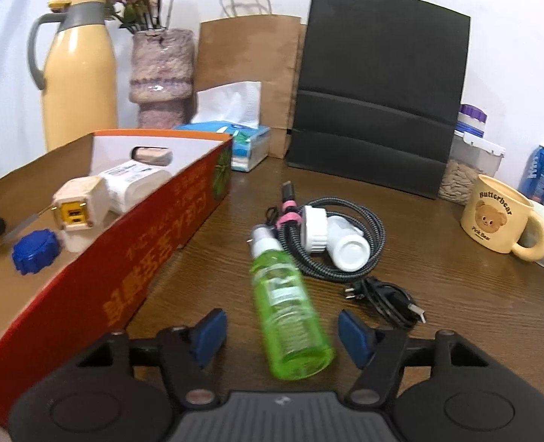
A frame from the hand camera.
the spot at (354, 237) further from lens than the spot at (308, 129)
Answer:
nope
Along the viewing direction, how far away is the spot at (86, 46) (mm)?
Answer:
296
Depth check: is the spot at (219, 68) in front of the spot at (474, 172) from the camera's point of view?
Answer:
nope
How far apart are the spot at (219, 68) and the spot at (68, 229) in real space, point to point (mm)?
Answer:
413
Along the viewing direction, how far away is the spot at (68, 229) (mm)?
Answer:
191
